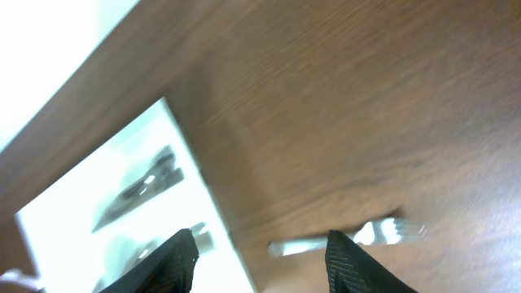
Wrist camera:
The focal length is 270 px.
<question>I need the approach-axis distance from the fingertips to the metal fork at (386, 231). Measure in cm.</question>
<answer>16.4 cm</answer>
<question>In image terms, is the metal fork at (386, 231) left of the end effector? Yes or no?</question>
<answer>no</answer>
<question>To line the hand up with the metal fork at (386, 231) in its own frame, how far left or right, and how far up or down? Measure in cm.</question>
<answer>14.7 cm right and 14.5 cm down</answer>
